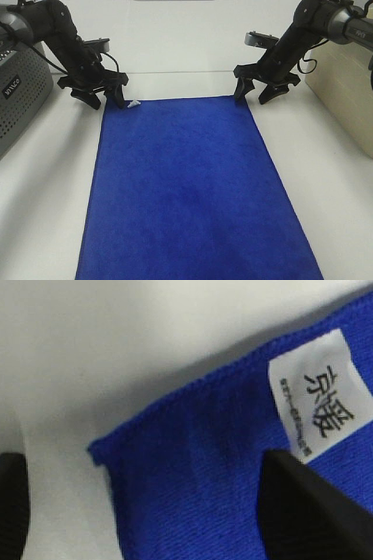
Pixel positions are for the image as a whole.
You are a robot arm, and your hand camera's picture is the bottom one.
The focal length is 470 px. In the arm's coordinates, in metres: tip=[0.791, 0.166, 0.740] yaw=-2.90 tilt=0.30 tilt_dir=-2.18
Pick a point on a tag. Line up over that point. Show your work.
Tag: pixel (324, 397)
Going straight down, the gripper lands at: (131, 470)
Error right in the image: about 0.054 m
Error up in the image: about 0.021 m
Image right, in the arm's axes = (cos(yaw), sin(yaw)) = (cos(-2.90), sin(-2.90)) = (-0.971, -0.239)
Image up, in the arm's axes = (-sin(yaw), cos(yaw)) = (0.239, -0.971)
Move = error right * image right + error up * image up = 0.054 * (-0.971, -0.239) + 0.021 * (0.239, -0.971) = (-0.047, -0.033) m
Target = tip + move = (0.791, 0.166) + (-0.047, -0.033) = (0.744, 0.133) m
Length of the move = sqrt((-0.047)^2 + (-0.033)^2) = 0.057 m
Lined up already (within 0.02 m)? 0.057 >= 0.02, so no
